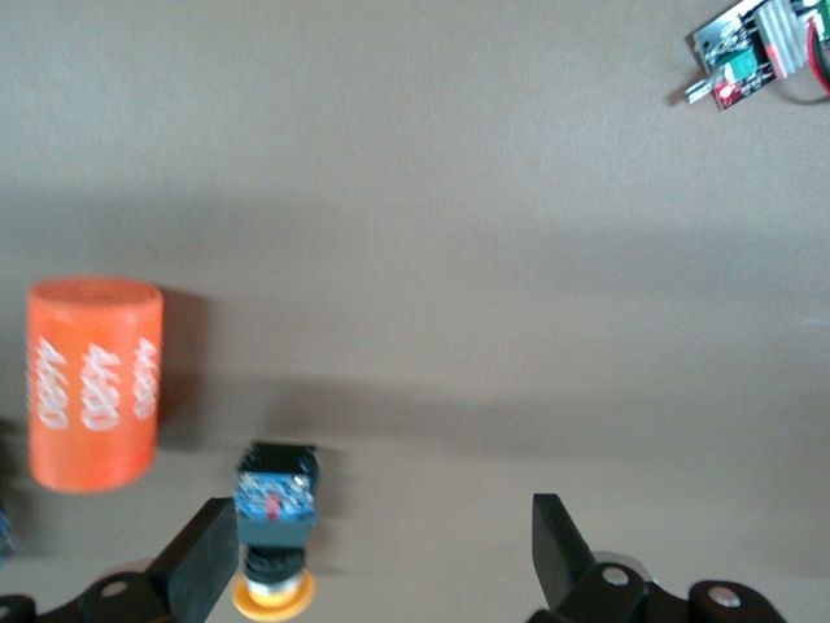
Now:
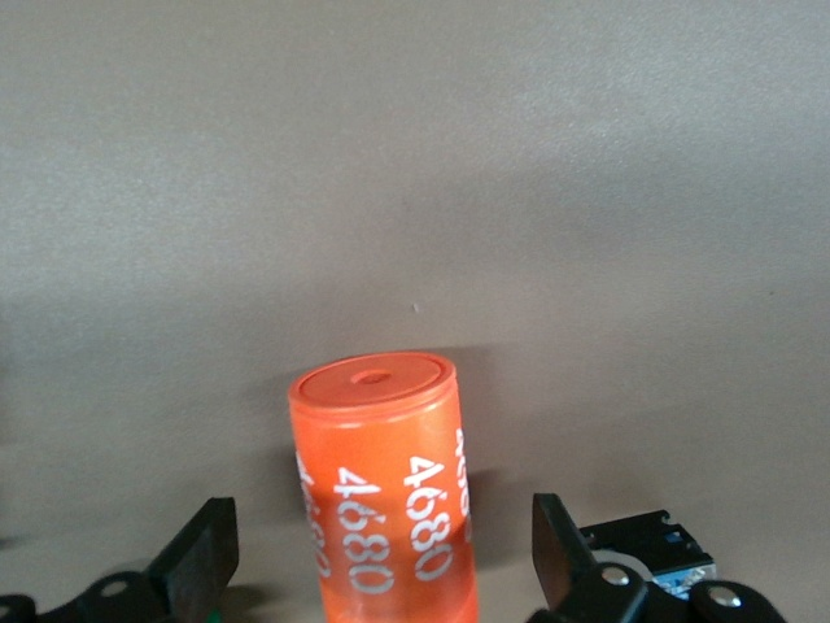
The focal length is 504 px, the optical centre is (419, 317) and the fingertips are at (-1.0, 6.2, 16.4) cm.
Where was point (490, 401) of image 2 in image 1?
[202, 334]
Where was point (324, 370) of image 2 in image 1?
[71, 279]
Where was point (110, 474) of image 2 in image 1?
out of view
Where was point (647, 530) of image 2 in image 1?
[290, 450]
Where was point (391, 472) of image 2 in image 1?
[79, 353]
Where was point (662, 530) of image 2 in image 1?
[298, 453]
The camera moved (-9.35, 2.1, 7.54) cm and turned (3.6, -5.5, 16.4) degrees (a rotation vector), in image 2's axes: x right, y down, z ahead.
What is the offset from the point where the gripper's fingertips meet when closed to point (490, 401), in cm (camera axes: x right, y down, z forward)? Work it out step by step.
Match in image 1: (202, 334)
Lens distortion: small
With the camera's turn undone = (202, 334) rotated by (-3.6, 5.5, -16.4) degrees = (273, 417)
Disparity in x = 273 − 490 = -217 px
Pixels from centre = 273 − 419 = -146 px
Depth = (focal length × move right − pixels from centre × move ahead) ÷ disparity = (504 × (-9.35) − (-146) × 7.54) ÷ (-217) = (-4712.4 − (-1100.84)) ÷ (-217) = -3611.56 ÷ (-217) = 16.6 cm
Right of the camera = (x − centre x) × depth ÷ focal length = (490 − 419) × 16.6 ÷ 504 = 2.3 cm
Down from the camera = (y − centre y) × depth ÷ focal length = (401 − 317) × 16.6 ÷ 504 = 2.8 cm
Offset = (right, down, depth) − fingertips = (2.3, 2.8, 16.6) − (-1.0, 6.2, 16.4) = (3.3, -3.4, 0.2) cm
Between the fingers? no
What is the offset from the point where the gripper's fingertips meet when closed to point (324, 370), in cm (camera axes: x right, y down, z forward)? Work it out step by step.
Match in image 1: (71, 279)
Lens distortion: small
With the camera's turn undone = (71, 279) rotated by (-3.6, 5.5, -16.4) degrees = (144, 399)
Disparity in x = 144 − 324 = -180 px
Pixels from centre = 144 − 419 = -275 px
Depth = (focal length × move right − pixels from centre × move ahead) ÷ disparity = (504 × (-9.35) − (-275) × 7.54) ÷ (-180) = (-4712.4 − (-2073.5)) ÷ (-180) = -2638.9 ÷ (-180) = 14.7 cm
Right of the camera = (x − centre x) × depth ÷ focal length = (324 − 419) × 14.7 ÷ 504 = -2.8 cm
Down from the camera = (y − centre y) × depth ÷ focal length = (370 − 317) × 14.7 ÷ 504 = 1.5 cm
Offset = (right, down, depth) − fingertips = (-2.8, 1.5, 14.7) − (-1.0, 6.2, 16.4) = (-1.8, -4.7, -1.7) cm
Between the fingers? no
